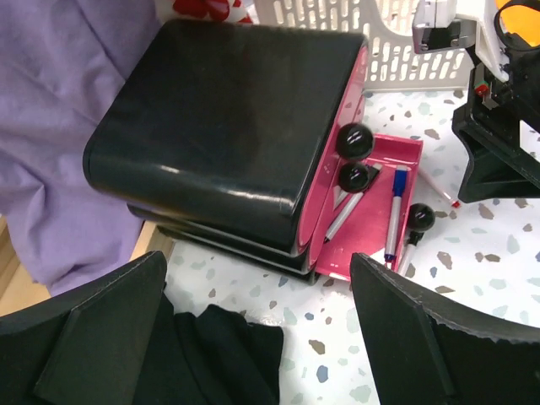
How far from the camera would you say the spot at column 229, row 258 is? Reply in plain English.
Around 0.399 m.

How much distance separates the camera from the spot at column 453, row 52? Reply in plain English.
About 0.380 m.

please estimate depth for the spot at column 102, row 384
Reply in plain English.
The camera is 0.093 m from the spot at column 102, row 384.

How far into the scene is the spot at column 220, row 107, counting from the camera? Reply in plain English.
That's 0.255 m.

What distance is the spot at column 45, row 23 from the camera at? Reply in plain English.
The spot at column 45, row 23 sits about 0.218 m away.

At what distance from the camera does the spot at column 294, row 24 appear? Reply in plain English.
0.376 m from the camera.

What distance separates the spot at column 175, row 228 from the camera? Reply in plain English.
Depth: 0.322 m.

